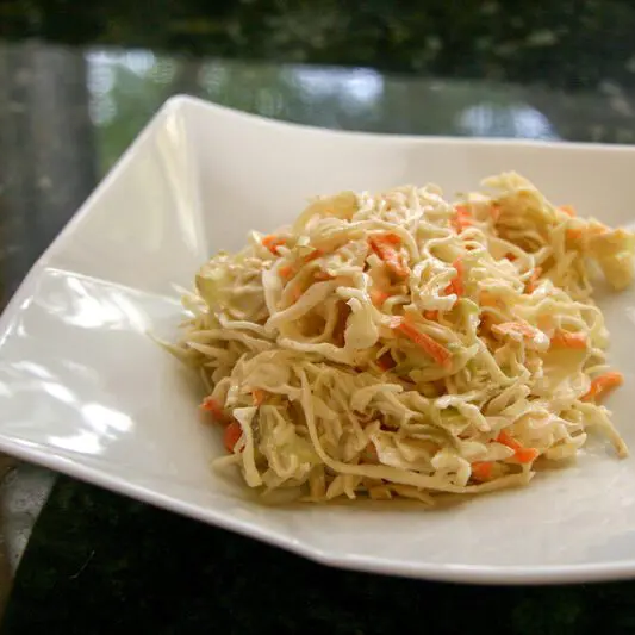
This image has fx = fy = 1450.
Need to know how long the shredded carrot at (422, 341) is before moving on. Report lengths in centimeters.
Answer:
1.9 cm
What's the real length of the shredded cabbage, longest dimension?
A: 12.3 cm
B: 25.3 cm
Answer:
A: 12.3 cm
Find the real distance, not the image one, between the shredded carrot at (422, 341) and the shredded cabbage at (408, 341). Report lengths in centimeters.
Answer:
0.6 cm
